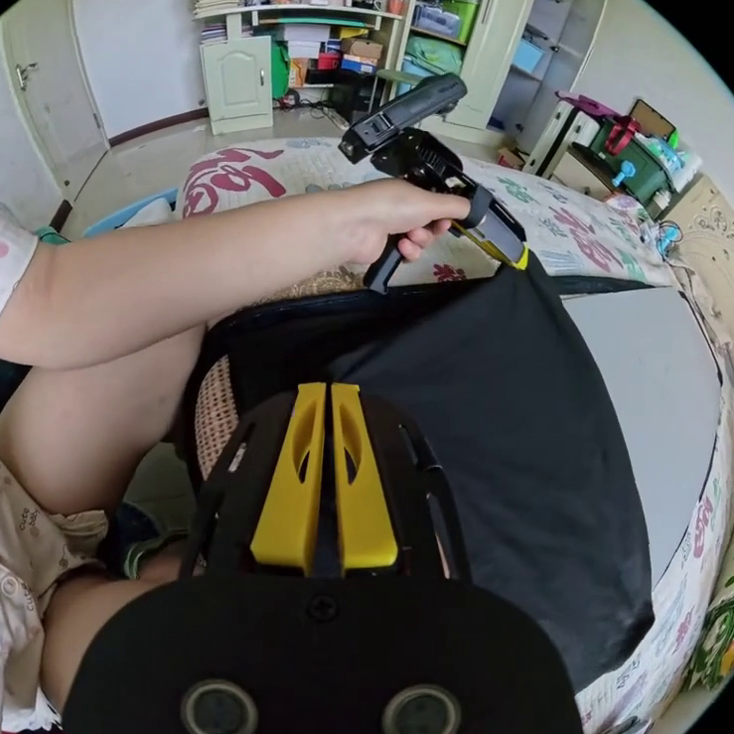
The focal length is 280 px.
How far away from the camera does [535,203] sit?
0.696 metres

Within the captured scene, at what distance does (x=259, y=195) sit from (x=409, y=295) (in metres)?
0.327

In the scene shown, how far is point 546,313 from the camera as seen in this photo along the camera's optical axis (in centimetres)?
33.6

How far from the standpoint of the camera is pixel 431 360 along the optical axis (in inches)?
10.50

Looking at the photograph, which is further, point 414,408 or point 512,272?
point 512,272

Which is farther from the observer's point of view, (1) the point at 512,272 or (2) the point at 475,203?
(1) the point at 512,272

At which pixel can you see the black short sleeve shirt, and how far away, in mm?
[535,425], 265 mm

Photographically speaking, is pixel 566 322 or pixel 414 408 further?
pixel 566 322

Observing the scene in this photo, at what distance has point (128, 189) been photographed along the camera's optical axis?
1.385 metres

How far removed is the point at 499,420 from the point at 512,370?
0.062 meters

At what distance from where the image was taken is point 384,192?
209 mm

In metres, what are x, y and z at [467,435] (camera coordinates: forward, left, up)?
(0.241, -0.092, -0.060)

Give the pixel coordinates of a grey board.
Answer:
(645, 375)

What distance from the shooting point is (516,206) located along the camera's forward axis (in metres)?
0.632

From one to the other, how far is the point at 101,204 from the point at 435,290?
2536mm

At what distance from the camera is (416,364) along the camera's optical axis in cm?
26.1

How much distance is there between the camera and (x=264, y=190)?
0.420m

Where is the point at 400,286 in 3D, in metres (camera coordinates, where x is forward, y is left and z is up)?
(0.316, -0.040, 0.092)
